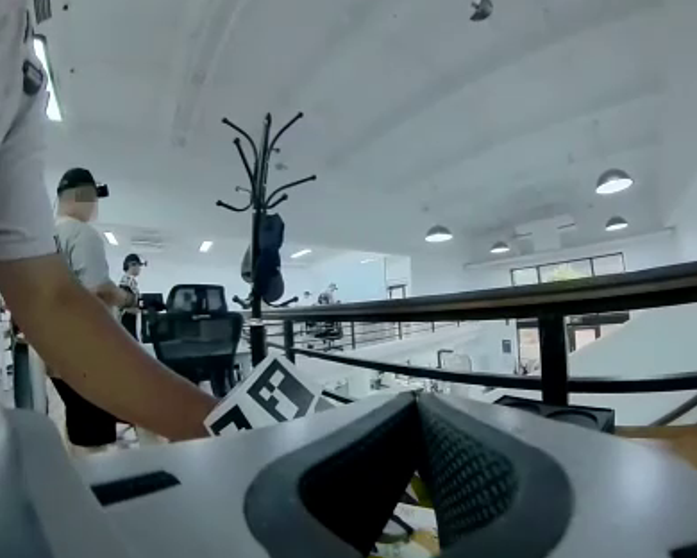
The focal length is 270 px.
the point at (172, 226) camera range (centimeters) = 389
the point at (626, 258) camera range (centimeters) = 305
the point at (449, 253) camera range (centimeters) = 459
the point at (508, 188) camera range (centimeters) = 321
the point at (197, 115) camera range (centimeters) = 205
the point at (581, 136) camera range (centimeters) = 195
